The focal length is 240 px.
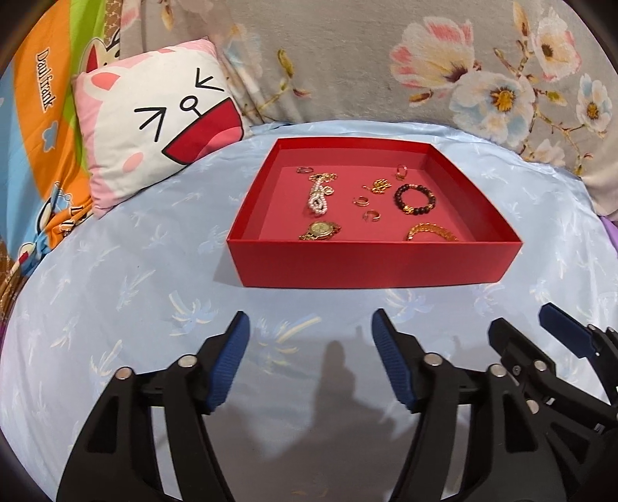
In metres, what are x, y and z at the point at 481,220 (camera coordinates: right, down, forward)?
(0.184, -0.033, 0.204)

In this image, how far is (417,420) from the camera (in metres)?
0.104

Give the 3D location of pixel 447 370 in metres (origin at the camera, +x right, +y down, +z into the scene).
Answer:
(0.048, 0.041, 0.065)

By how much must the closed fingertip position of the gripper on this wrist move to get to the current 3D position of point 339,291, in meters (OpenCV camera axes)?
(0.024, -0.003, 0.052)

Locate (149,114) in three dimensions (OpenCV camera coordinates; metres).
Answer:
(-0.277, -0.236, 0.292)

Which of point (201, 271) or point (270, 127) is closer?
point (201, 271)

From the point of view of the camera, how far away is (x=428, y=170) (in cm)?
32.8

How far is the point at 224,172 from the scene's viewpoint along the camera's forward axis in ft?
1.167

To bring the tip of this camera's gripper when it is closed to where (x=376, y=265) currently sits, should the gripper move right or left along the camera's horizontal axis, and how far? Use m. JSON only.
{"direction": "right", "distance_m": 0.048}

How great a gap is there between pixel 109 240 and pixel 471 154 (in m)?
0.624

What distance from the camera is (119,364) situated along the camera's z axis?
127mm

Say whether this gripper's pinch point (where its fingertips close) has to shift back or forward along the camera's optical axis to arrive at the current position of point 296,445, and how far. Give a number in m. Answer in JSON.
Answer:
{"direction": "back", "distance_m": 0.030}

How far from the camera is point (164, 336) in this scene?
0.494ft

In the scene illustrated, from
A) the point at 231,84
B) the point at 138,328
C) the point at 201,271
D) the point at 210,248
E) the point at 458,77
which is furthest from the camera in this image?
the point at 231,84

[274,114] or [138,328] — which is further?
[274,114]

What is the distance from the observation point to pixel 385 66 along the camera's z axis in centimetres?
35.0

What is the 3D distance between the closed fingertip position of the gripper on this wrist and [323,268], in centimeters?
4.3

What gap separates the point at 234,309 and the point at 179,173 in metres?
0.330

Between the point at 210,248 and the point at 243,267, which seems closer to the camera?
the point at 243,267

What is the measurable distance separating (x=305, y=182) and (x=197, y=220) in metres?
0.151

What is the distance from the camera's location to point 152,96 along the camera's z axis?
28.6 cm

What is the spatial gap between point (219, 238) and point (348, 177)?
0.645ft

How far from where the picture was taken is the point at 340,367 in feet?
0.450

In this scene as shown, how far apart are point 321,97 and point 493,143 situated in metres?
0.422

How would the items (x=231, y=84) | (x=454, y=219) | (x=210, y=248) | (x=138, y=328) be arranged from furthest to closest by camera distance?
(x=231, y=84), (x=454, y=219), (x=210, y=248), (x=138, y=328)

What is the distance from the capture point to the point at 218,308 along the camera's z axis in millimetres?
172

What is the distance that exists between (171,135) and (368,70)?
398 mm
